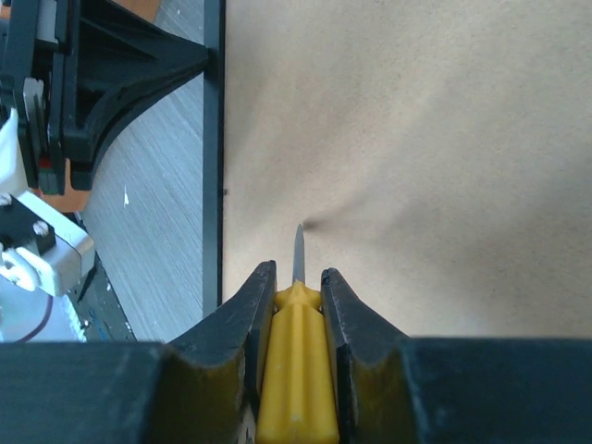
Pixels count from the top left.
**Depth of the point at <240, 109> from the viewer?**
27.0 centimeters.

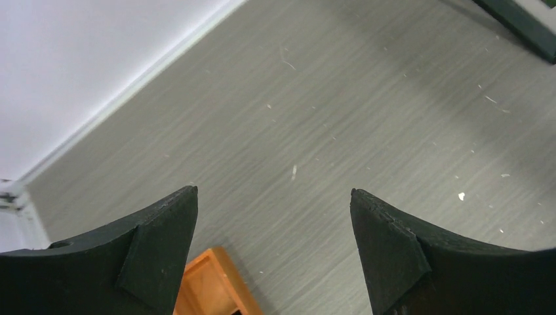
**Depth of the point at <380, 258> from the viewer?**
10.5 centimeters.

